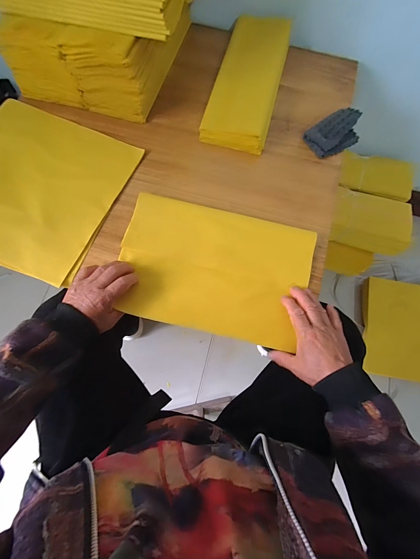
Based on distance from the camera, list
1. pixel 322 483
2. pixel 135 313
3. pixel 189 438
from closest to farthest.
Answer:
pixel 322 483 < pixel 189 438 < pixel 135 313

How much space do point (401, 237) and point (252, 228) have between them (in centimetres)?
50.2

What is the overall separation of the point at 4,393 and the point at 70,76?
52.4 centimetres

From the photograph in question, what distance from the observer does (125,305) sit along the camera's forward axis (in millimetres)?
395

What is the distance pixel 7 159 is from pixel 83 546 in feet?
1.855

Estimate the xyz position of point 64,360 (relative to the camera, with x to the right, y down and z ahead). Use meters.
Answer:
(-0.193, 0.108, 0.337)

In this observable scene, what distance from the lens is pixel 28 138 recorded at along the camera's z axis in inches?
18.95

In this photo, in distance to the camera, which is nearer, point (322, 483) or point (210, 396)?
point (322, 483)

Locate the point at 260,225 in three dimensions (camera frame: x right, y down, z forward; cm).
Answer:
(9.0, -9.5, 44.7)

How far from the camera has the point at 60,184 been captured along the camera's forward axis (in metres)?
0.456

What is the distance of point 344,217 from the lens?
689 mm

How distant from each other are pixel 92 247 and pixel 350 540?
1.520ft

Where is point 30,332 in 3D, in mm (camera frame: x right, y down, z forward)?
(-220, 65, 310)

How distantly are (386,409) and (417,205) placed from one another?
3.284ft

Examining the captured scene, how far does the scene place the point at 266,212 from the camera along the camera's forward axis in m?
0.461

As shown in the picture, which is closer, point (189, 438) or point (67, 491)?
point (67, 491)

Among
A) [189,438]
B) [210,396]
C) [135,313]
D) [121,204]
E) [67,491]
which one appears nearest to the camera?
[67,491]

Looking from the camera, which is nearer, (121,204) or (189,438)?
(189,438)

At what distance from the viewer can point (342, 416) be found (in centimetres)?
30.1

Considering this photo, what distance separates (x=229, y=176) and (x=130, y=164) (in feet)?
0.622

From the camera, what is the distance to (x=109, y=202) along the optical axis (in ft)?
1.496

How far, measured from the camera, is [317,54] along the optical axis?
0.586 metres

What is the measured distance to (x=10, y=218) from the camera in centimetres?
42.4
